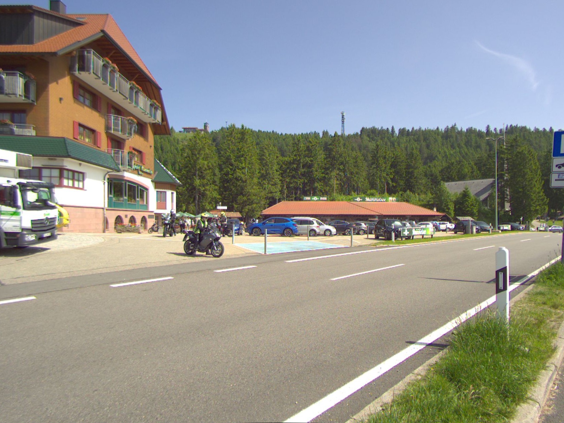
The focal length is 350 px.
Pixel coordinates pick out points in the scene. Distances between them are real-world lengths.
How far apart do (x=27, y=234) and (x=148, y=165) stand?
96.9 feet

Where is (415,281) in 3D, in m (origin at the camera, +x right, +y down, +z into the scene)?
(3.00, 1.51, 7.74)

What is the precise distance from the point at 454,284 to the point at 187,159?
6711 centimetres

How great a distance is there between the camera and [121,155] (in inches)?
1223

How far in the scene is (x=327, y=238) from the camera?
22.6 m

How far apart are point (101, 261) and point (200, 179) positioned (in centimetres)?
6061

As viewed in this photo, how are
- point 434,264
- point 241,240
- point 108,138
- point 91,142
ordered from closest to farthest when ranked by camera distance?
point 434,264 → point 241,240 → point 91,142 → point 108,138

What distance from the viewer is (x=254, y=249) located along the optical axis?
15.2 metres

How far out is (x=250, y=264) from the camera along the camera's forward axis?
1078 centimetres

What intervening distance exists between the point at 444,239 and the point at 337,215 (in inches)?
2108

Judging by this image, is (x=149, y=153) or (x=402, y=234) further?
(x=149, y=153)

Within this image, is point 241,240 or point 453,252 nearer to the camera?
point 453,252

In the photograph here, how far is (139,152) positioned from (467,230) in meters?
34.9

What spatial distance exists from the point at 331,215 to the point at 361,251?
61522mm

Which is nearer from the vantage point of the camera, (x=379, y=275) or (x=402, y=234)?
(x=379, y=275)

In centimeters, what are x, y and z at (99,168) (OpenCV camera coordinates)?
(-1445, -327, 2752)

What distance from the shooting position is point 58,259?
36.8 feet

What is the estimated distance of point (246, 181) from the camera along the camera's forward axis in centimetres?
6801

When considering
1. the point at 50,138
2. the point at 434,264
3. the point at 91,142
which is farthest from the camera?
the point at 91,142

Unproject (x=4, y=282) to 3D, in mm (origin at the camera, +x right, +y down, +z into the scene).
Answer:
(-6500, 1591, 8131)

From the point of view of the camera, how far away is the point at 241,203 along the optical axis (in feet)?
226

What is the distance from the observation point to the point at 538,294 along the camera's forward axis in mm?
6038

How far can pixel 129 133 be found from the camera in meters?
32.7
